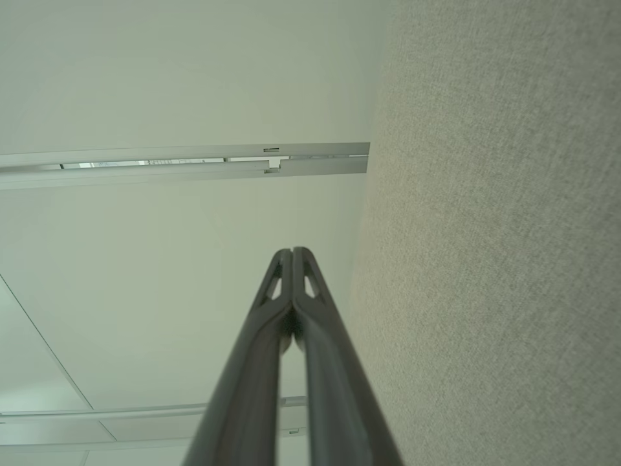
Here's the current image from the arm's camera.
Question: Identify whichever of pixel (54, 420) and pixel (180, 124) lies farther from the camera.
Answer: pixel (54, 420)

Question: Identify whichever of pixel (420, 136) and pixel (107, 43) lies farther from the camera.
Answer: pixel (107, 43)

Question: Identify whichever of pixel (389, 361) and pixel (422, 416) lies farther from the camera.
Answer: pixel (389, 361)

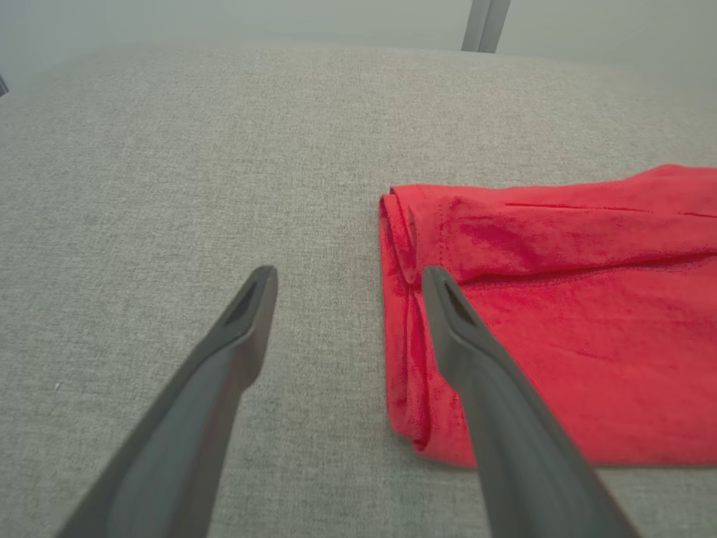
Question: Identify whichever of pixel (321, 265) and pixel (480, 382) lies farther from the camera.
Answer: pixel (321, 265)

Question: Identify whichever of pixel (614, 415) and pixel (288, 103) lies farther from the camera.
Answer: pixel (288, 103)

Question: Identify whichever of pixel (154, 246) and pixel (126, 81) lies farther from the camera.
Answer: pixel (126, 81)

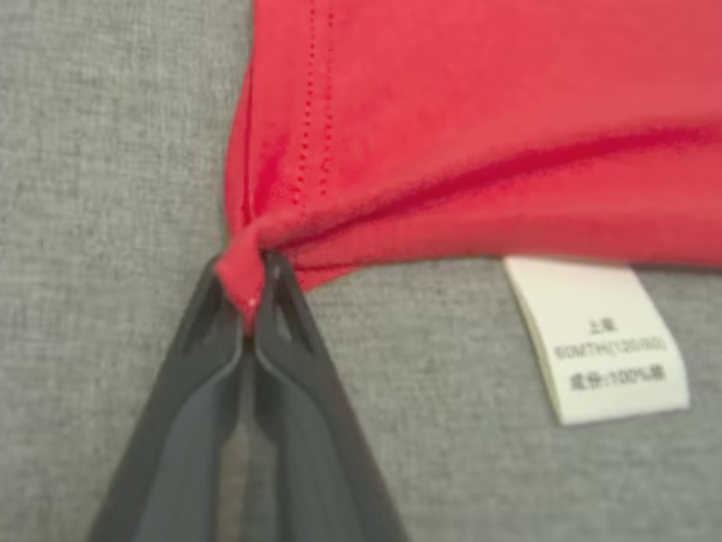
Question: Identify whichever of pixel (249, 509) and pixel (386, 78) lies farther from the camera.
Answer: pixel (386, 78)

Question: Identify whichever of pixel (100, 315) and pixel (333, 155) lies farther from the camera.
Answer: pixel (333, 155)

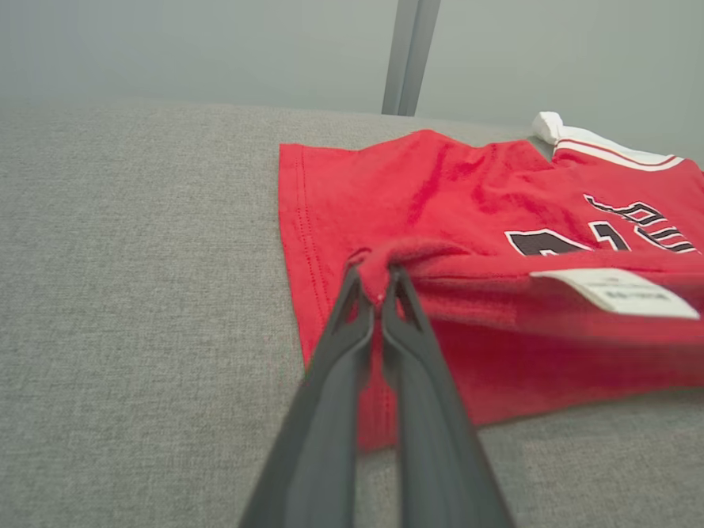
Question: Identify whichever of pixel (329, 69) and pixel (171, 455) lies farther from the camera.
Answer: pixel (329, 69)

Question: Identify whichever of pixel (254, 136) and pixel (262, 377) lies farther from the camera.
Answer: pixel (254, 136)

